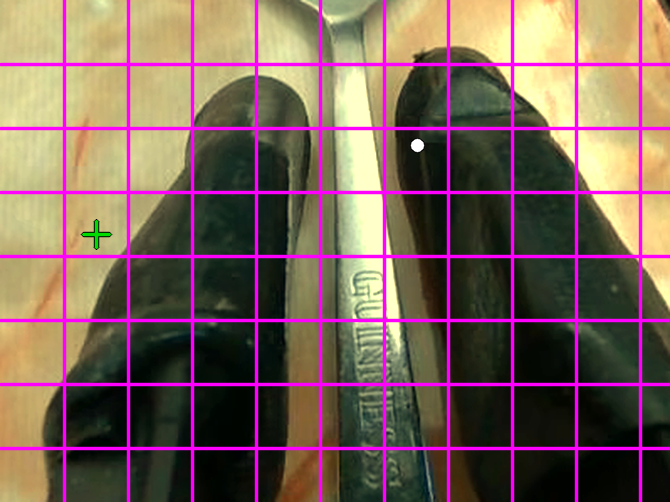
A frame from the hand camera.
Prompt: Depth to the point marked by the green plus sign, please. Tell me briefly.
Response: Depth: 10.6cm.

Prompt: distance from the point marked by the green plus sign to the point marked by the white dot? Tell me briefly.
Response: Approximately 5.1cm.

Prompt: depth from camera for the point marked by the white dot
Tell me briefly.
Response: Approximately 9.5cm.

